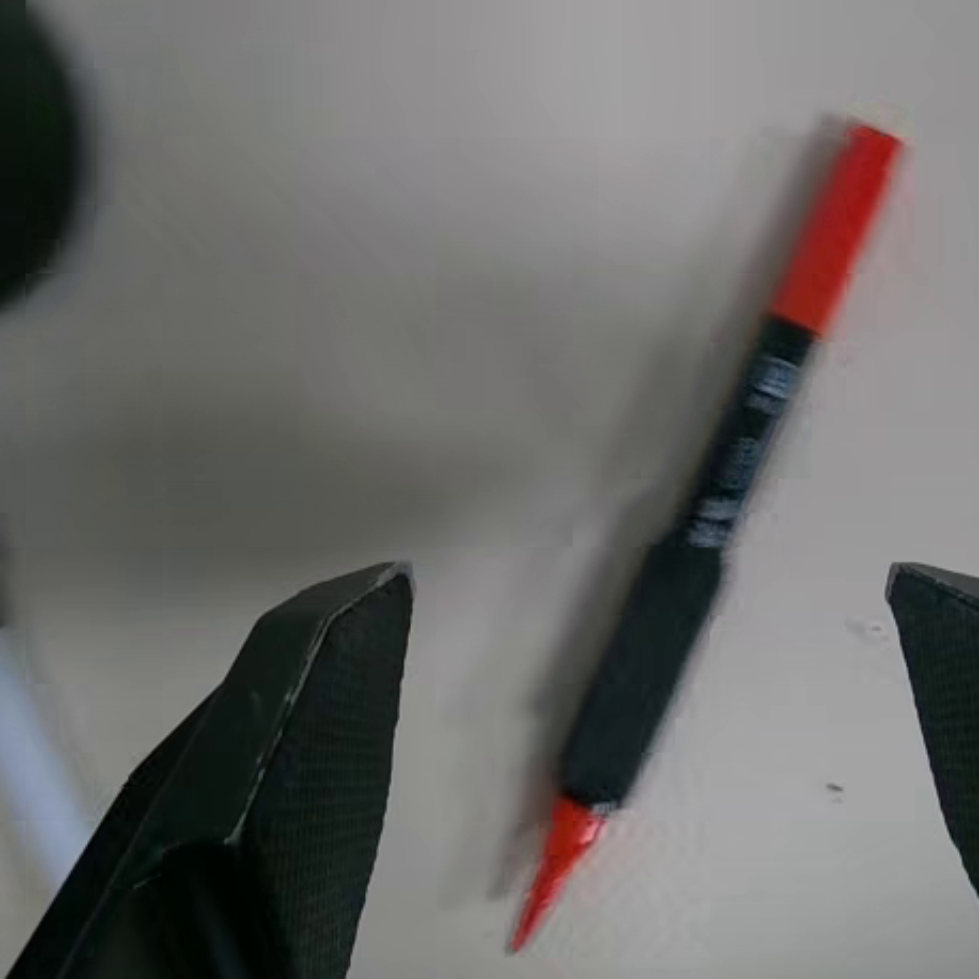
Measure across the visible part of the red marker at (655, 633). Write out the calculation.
True size: about 14.5 cm
Endpoints: (522, 946), (872, 129)
Size in the image = sqrt((872 - 522)^2 + (946 - 129)^2) = 889 px
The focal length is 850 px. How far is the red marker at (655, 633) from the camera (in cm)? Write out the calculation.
Distance = focal length * true size / size in the image = 850 * 14.5 / 889 = 13.9 cm
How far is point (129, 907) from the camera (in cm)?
5.6
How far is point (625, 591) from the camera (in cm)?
14.0
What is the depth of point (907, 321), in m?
0.136
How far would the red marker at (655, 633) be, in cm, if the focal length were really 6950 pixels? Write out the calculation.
Distance = focal length * true size / size in the image = 6950 * 14.5 / 889 = 113.4 cm
